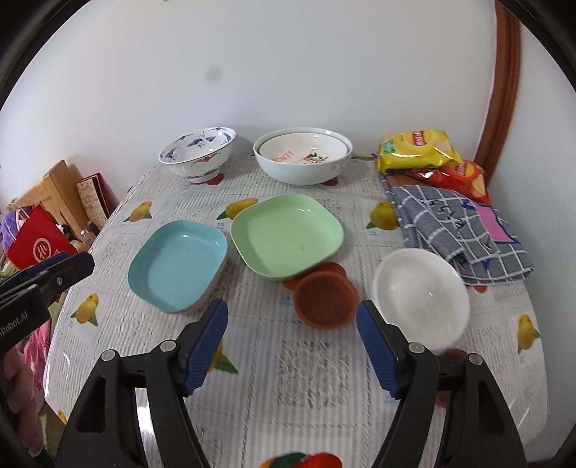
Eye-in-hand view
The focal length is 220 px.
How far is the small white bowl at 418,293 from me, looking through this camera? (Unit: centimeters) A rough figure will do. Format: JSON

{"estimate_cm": 24}

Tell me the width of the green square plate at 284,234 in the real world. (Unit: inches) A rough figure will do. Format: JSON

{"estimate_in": 6}

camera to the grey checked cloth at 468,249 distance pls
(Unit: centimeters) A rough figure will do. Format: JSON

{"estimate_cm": 27}

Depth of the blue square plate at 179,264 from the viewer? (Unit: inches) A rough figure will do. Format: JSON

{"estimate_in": 12}

